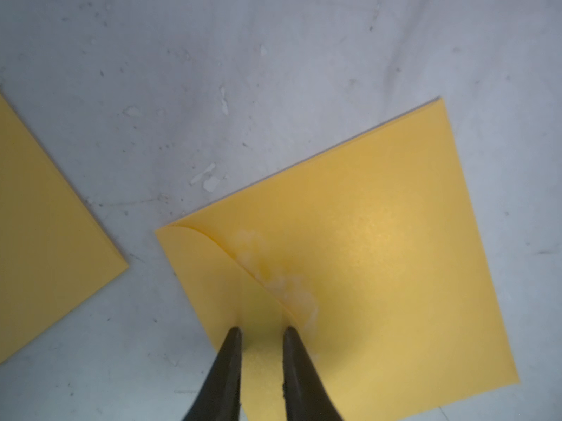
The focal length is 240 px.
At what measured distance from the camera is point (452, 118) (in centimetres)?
8.5

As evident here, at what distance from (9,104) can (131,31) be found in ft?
0.17

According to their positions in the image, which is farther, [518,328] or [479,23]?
[518,328]

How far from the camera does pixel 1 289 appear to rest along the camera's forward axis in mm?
91

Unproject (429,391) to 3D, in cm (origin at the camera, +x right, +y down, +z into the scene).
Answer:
(6.1, 7.1, 10.4)

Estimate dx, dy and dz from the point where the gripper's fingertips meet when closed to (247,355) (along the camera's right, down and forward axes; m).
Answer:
(-0.007, 0.008, 0.003)

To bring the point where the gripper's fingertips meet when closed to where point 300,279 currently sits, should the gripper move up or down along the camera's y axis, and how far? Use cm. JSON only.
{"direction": "up", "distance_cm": 2.4}

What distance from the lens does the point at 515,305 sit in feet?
0.32

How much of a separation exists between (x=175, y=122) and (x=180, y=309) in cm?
6.9

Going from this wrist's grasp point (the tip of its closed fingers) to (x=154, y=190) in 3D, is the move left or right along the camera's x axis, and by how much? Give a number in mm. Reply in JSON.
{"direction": "left", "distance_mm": 41}

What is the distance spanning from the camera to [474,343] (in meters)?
0.10

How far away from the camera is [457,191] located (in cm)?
8.9

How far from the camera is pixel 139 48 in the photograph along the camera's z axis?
7.7 centimetres

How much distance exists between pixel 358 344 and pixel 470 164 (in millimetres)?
76

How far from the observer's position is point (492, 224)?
0.09 meters

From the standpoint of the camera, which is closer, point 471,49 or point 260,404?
point 471,49

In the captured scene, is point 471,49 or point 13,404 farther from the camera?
point 13,404

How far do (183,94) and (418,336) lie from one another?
124 millimetres

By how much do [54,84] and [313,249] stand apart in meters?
0.11

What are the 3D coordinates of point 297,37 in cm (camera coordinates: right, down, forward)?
(0.5, -5.4, 7.8)

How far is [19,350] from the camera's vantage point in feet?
0.32

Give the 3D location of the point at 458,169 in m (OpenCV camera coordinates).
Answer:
(0.062, -0.014, 0.088)

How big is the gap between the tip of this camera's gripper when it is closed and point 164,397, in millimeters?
55

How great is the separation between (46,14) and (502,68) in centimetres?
15.4

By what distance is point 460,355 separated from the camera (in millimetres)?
101
